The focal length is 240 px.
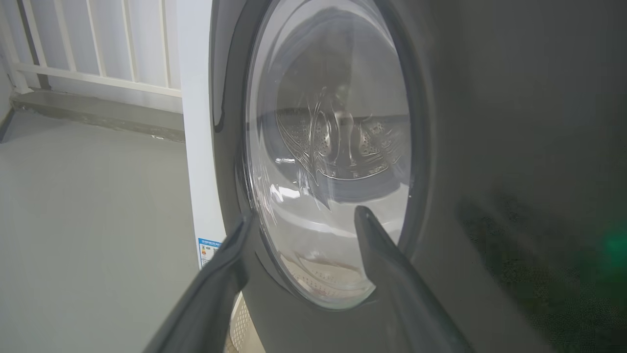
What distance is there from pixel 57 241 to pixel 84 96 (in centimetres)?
98.8

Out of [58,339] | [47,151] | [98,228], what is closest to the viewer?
[58,339]

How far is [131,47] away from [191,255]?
1005mm

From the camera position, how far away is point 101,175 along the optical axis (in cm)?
86.6

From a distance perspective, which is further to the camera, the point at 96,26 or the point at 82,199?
the point at 96,26

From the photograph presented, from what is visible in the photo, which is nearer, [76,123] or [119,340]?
[119,340]

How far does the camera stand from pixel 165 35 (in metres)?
1.02

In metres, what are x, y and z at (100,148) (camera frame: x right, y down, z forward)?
(-0.918, -0.103, 1.018)

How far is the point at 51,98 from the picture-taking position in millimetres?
1154

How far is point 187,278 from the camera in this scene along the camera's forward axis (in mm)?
594

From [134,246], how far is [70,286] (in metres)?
0.15

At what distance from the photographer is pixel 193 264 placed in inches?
24.62

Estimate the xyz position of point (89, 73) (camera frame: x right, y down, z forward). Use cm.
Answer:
(-107.2, -47.3, 111.6)

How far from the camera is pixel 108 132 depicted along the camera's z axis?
115.2 cm

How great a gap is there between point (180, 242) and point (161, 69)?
0.85 meters

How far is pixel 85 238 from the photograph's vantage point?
634mm

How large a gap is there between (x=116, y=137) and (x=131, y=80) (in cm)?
28.0

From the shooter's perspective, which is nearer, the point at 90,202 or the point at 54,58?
the point at 90,202

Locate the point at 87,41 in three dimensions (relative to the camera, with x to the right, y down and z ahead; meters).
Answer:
(-1.022, -0.592, 1.044)

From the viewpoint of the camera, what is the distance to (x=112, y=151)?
3.331 ft

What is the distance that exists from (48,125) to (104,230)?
0.91 metres

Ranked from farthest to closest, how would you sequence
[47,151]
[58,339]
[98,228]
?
[47,151] > [98,228] > [58,339]

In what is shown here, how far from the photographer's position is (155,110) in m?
1.24
